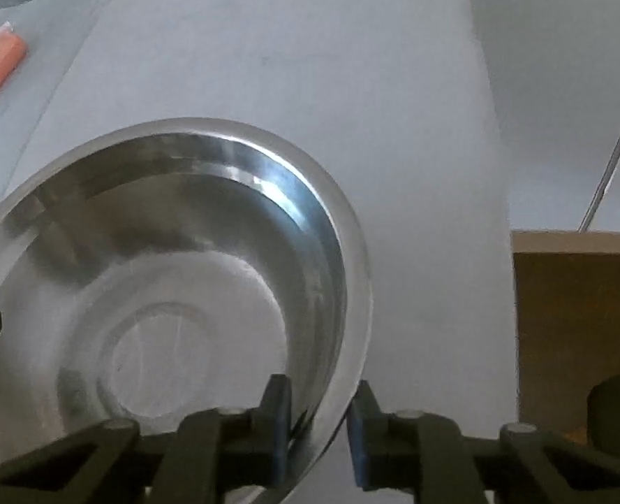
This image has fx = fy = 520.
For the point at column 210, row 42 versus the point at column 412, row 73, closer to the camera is the point at column 412, row 73.
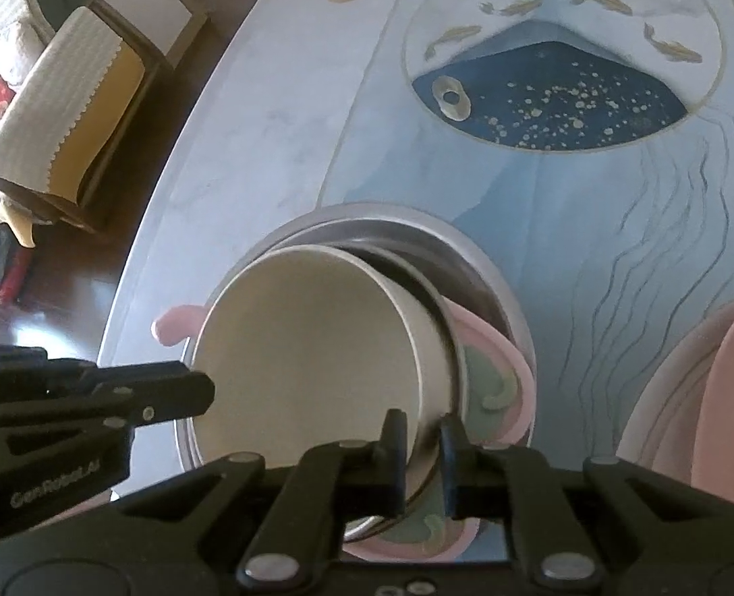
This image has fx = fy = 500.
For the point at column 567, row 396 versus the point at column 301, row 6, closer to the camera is the point at column 567, row 396.
